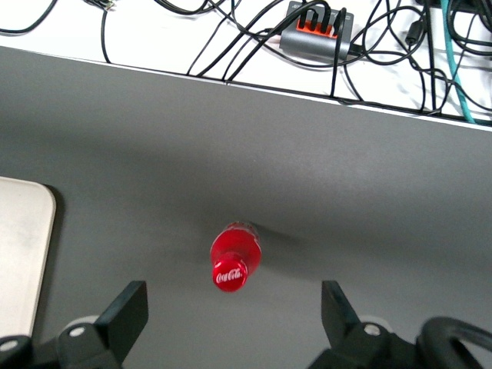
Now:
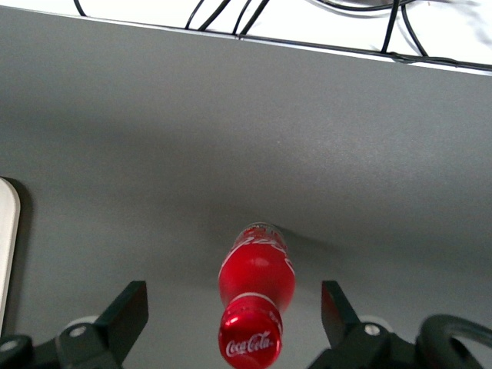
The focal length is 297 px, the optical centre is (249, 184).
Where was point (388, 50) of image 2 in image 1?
[334, 95]
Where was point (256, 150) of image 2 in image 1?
[238, 166]
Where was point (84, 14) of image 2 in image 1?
[109, 62]
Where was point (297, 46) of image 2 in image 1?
[269, 90]
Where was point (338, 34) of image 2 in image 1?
[299, 82]
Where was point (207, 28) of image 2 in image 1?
[203, 75]
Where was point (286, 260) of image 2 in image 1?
[254, 239]
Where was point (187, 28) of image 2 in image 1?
[187, 75]
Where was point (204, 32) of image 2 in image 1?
[200, 78]
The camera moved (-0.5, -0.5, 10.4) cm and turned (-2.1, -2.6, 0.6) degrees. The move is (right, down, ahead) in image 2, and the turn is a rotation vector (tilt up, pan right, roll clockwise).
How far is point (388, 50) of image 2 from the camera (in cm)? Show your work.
Match in image 1: (334, 95)
Lens distortion: small
With the camera's turn undone = (334, 95) rotated by (2.1, 2.6, -0.6) degrees = (349, 81)
Shift in x = 349 - 388 = -39 px
Pixels from centre = 349 - 249 = 100 px
Depth = (focal length * move right - pixels from centre * move ahead) / shift = (297 * (-0.5) - 100 * 10.4) / (-39) = (-148.5 - 1040) / (-39) = -1188.5 / (-39) = 30.5 cm
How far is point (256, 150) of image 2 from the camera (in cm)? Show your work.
Match in image 1: (238, 166)
Lens distortion: small
With the camera's turn undone = (238, 166) rotated by (2.1, 2.6, -0.6) degrees = (251, 155)
Shift in x = 251 - 256 = -5 px, too small to triangulate
Depth by eye ≈ 30.2 cm
